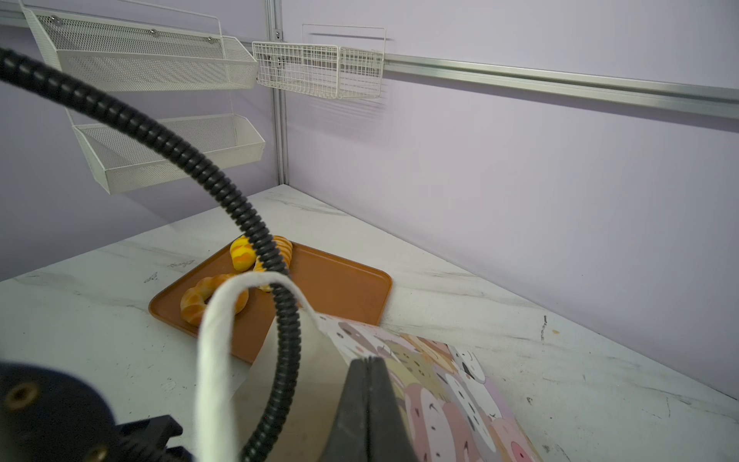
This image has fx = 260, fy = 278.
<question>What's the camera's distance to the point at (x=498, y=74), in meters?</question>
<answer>It's 0.458 m away.</answer>
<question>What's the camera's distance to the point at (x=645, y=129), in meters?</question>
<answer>It's 0.390 m away.</answer>
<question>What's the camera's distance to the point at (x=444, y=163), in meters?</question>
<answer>It's 0.593 m away.</answer>
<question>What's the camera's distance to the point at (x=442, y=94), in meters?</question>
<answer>It's 0.546 m away.</answer>
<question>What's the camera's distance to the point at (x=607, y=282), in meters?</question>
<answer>It's 0.483 m away.</answer>
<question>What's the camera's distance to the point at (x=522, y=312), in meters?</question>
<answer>It's 0.522 m away.</answer>
